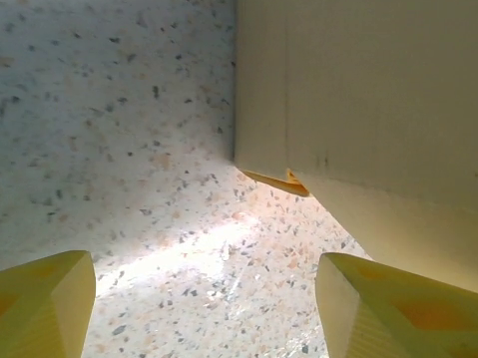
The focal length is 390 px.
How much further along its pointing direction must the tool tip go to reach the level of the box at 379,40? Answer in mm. 16 millimetres.
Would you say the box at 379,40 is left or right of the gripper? Right.
